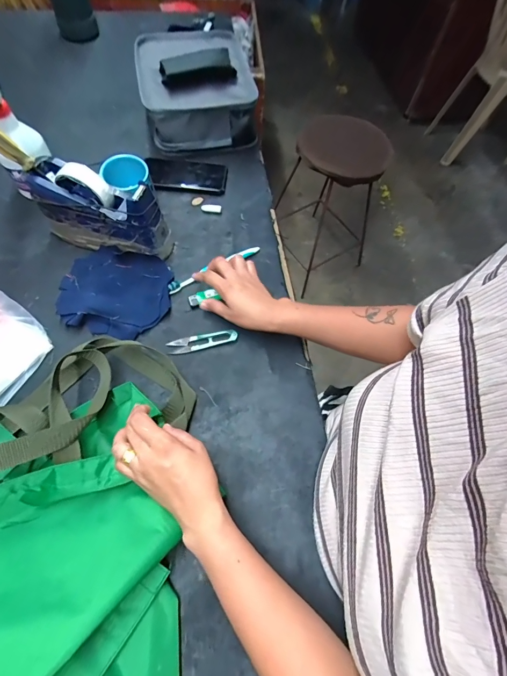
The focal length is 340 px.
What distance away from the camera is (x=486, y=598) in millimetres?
171

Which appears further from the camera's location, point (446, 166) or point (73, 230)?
point (446, 166)

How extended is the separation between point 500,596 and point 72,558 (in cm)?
36.2

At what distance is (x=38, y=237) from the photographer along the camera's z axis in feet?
1.90

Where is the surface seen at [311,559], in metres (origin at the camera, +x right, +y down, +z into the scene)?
(0.066, 0.252, 0.385)

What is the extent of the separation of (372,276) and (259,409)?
133.6 centimetres

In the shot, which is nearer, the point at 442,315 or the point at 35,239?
the point at 442,315

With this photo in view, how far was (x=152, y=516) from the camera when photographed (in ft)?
1.19

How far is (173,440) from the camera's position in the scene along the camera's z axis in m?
0.35

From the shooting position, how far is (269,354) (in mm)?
496

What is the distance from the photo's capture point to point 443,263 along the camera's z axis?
1673 mm

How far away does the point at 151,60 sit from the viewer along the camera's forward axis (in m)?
0.67

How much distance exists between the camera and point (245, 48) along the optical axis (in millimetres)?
1196

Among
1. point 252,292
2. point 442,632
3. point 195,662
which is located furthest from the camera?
point 252,292

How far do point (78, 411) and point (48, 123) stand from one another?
68.5 cm

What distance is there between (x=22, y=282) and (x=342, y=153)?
3.824 ft

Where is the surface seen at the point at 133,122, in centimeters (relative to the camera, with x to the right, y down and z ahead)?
(-25.7, -46.1, 72.2)

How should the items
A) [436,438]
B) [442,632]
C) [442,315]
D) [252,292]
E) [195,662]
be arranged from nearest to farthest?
[442,632], [436,438], [442,315], [195,662], [252,292]

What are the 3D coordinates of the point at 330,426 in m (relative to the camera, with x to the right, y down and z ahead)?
(0.106, 0.124, 0.469)

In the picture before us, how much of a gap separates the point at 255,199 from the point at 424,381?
0.51m

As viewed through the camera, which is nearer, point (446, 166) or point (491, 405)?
point (491, 405)

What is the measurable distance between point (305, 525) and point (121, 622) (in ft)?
0.70

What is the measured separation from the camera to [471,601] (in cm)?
17.5
